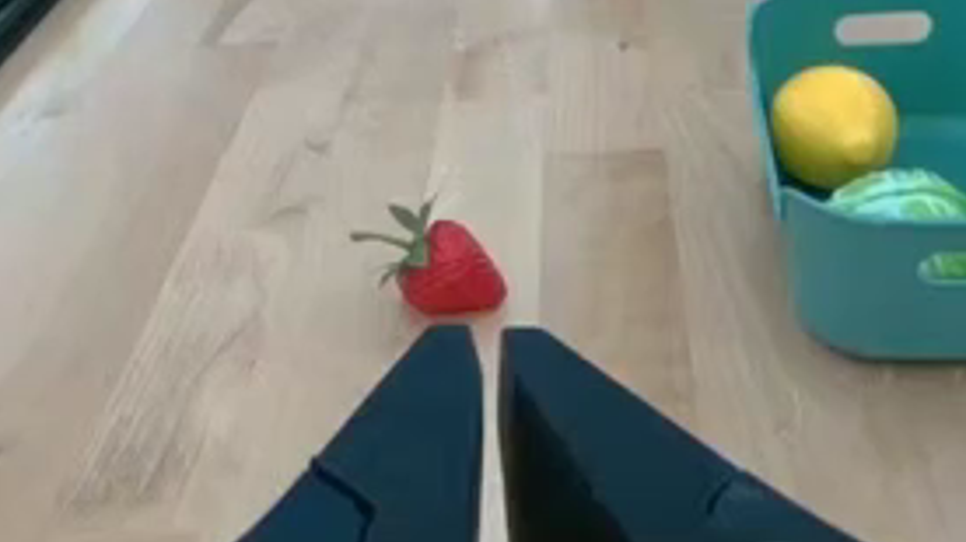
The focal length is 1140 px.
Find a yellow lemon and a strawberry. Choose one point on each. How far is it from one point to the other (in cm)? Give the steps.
Yellow lemon: pixel (827, 106), depth: about 38.7 cm
Strawberry: pixel (446, 277), depth: about 37.1 cm
Offset across the image: about 14.3 cm
Depth offset = 38.7 - 37.1 = 1.6 cm
Straight-line distance = sqrt(offset across the image^2 + depth offset^2) = sqrt(14.3^2 + 1.6^2) = 14.4 cm
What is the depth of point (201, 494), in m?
0.33
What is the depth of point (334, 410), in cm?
35.4
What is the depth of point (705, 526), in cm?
6.7
